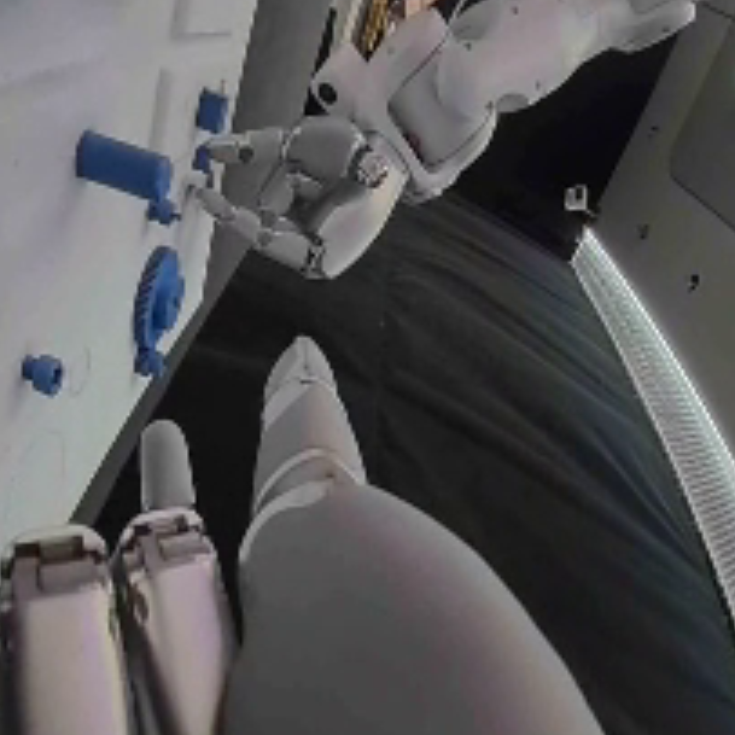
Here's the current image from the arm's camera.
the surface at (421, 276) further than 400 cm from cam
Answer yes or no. No
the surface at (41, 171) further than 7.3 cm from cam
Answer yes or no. Yes
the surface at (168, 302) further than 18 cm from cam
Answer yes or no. Yes
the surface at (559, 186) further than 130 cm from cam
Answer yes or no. Yes
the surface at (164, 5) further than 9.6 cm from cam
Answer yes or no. Yes
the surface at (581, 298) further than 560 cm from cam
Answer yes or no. No
